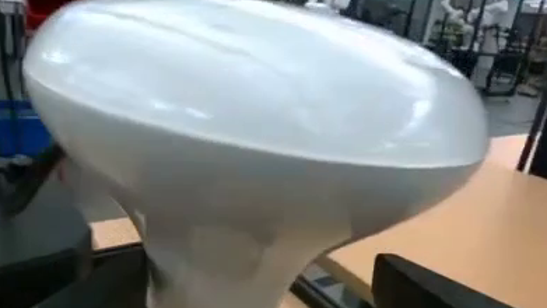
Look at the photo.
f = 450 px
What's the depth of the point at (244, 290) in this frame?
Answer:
The depth is 10.0 cm.
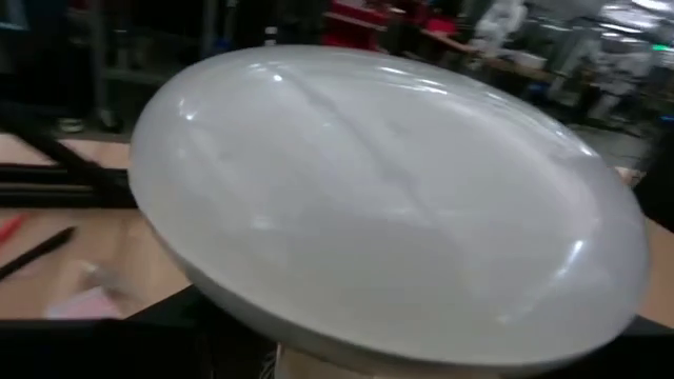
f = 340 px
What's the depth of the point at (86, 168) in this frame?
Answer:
The depth is 43.3 cm.
